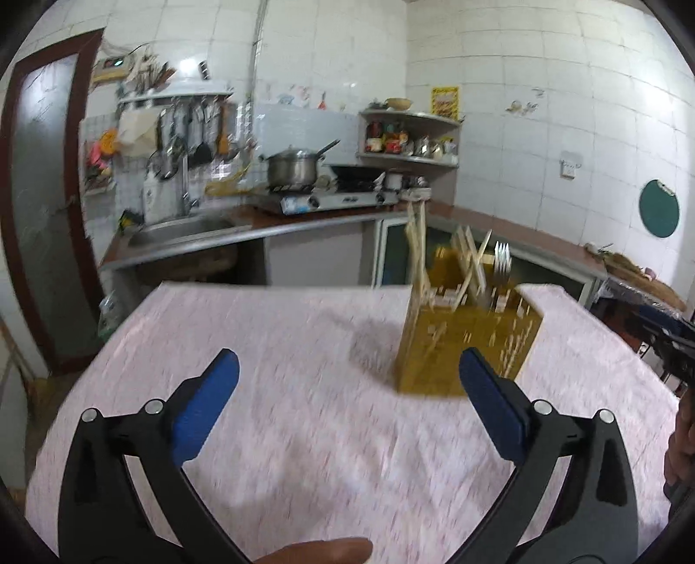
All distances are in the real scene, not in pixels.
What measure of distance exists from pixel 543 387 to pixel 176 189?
1.509 m

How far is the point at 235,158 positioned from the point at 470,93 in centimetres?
166.9

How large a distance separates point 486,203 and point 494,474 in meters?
1.837

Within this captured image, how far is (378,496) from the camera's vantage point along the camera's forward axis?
0.588ft

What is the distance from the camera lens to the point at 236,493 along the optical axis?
16.5cm

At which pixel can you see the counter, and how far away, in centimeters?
(269, 338), 37.8 centimeters

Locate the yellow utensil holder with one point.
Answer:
(469, 342)

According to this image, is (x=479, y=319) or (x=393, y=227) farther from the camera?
(x=393, y=227)

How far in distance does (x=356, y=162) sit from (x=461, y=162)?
77.7cm

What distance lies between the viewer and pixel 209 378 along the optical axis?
0.083 meters

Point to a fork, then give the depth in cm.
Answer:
[502,262], 29.7 cm

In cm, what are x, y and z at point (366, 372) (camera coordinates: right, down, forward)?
(2.6, 12.4, 33.0)

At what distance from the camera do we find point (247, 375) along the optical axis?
0.306 metres

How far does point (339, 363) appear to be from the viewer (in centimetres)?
34.4

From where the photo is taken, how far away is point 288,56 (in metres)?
1.171

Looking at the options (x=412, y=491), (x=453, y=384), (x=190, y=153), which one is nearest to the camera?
(x=412, y=491)

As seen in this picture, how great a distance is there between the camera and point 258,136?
4.228 feet

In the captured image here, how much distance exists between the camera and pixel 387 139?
169.4cm

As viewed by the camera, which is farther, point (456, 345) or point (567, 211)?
point (567, 211)

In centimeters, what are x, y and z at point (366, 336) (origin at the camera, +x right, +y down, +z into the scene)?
(2.9, 9.1, 40.1)
